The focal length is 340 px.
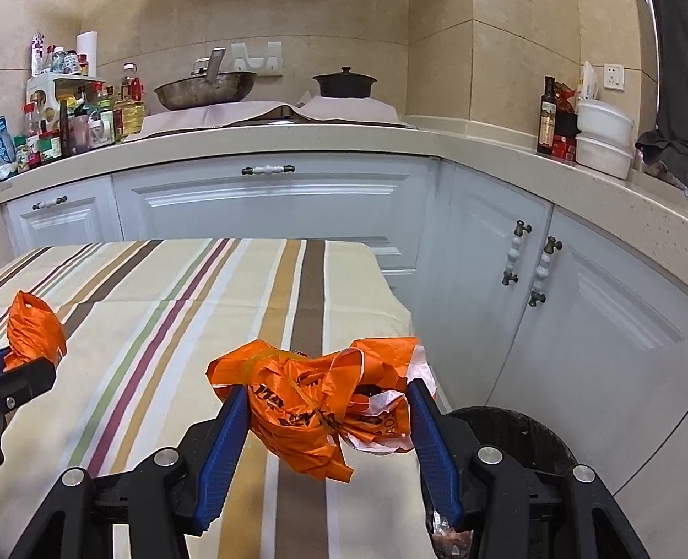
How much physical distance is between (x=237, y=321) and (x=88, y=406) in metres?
0.169

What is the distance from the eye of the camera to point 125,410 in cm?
20.6

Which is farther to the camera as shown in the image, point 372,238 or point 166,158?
point 372,238

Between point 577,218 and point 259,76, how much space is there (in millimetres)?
1115

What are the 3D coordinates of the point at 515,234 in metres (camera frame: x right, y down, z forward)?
(0.277, -0.076, 0.494)

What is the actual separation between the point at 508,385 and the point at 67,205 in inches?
42.05

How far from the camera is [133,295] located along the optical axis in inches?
14.13

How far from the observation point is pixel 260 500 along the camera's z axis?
0.160 meters

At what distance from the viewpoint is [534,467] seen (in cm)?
39.6

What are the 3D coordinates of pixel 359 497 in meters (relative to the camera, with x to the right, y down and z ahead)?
(0.010, 0.126, 0.167)

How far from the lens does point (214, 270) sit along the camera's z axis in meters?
0.428

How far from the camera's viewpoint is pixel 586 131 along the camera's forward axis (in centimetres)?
66.3

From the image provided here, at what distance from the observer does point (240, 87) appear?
81.2cm

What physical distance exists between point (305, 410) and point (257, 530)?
4.33 inches

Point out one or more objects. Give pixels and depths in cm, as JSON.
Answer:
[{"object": "black round bin", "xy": [521, 432], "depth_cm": 42.1}]

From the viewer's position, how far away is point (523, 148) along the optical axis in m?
0.835

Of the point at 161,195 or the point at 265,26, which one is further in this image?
the point at 265,26

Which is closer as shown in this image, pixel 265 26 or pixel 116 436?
pixel 116 436
